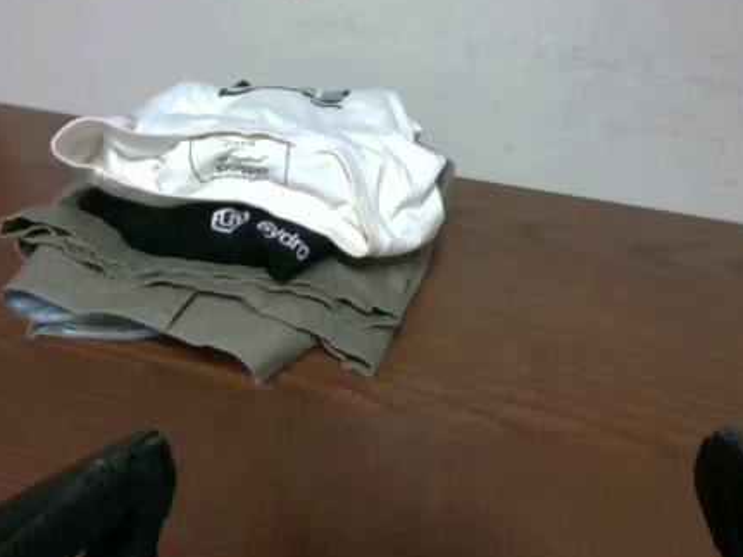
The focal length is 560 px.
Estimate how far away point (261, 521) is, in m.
0.256
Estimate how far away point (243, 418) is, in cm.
30.4
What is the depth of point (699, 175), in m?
0.597
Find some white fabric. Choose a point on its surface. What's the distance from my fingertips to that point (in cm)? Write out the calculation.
Where the fingertips would meet: pixel (433, 458), depth ≈ 9.5 cm
White fabric: pixel (271, 149), depth ≈ 35.6 cm
Forward = object depth − fingertip depth = 35.6 − 9.5 = 26.1 cm
Right of the fingertips ≈ -10.6 cm
Down from the fingertips ≈ -10.4 cm
Distance = √(forward² + right² + down²) = √(26.1² + (-10.6)² + (-10.4)²) = 30.0 cm
